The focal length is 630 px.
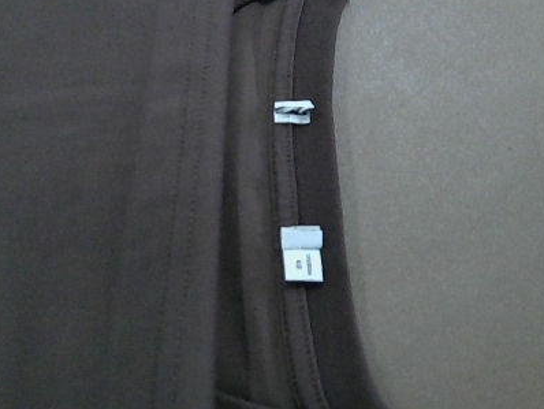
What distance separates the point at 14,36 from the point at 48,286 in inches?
4.33

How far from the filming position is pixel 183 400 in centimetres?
18.8

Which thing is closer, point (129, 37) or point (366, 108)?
point (366, 108)

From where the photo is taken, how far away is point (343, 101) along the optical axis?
230mm

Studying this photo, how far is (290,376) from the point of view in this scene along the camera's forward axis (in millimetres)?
188

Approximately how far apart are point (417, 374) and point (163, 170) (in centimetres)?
10.6

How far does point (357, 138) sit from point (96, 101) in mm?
99

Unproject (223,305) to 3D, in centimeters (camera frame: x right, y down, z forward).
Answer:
(-1.5, 3.2, 20.0)

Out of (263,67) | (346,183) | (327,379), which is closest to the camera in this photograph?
(327,379)

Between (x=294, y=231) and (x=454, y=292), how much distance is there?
54mm

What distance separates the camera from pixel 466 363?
18.8cm

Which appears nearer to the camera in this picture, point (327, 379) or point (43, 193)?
point (327, 379)

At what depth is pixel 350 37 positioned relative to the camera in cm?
24.2

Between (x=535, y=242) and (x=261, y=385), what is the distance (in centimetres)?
9.8

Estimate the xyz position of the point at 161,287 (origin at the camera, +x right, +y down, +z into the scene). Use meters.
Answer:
(-0.035, 0.027, 0.202)

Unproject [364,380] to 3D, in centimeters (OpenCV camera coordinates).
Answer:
(2.7, 5.2, 18.6)

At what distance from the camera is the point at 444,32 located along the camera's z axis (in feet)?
0.79

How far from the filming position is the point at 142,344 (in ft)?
0.64

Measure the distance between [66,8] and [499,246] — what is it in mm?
192

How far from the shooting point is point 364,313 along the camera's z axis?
7.74 inches

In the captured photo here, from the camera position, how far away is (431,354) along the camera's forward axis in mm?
190

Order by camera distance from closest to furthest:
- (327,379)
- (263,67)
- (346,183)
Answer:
(327,379) < (346,183) < (263,67)

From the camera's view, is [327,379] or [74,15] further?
[74,15]
